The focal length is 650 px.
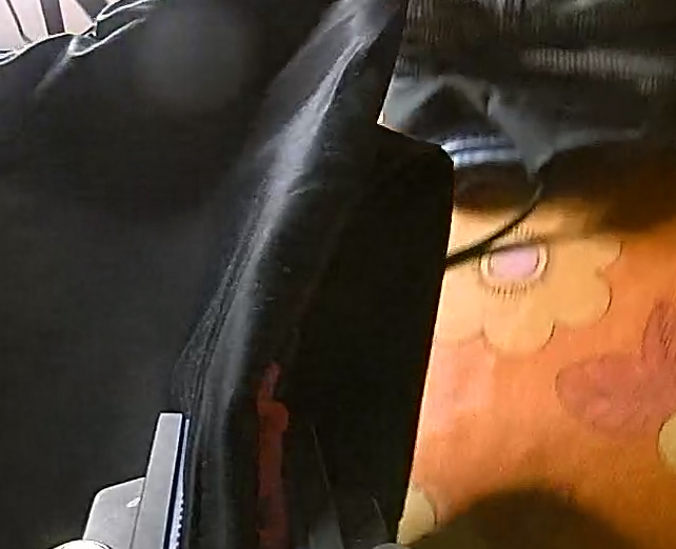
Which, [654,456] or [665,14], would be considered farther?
[665,14]

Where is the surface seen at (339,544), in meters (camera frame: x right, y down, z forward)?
(0.001, 0.036, 0.081)

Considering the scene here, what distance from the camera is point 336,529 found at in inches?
3.30

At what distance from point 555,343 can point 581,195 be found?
3.73 inches

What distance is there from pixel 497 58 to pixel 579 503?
0.209 meters

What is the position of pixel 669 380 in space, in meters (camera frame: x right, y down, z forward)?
(0.136, 0.042, 0.237)

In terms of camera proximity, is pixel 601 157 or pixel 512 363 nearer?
pixel 512 363

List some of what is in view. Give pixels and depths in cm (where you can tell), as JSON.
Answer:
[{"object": "folded grey garment", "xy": [598, 7], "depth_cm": 28.0}, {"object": "pants", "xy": [32, 281]}]

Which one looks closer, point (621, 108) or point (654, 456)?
point (654, 456)

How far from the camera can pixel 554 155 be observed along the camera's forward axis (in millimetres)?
292

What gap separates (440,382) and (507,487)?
0.186 feet

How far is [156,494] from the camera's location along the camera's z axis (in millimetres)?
86

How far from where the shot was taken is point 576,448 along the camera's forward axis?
0.755 feet

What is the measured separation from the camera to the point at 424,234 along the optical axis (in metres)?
0.143

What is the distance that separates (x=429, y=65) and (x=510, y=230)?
3.72 inches

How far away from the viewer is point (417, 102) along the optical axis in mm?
329

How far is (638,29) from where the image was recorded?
0.906 feet

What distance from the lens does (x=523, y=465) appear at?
0.761ft
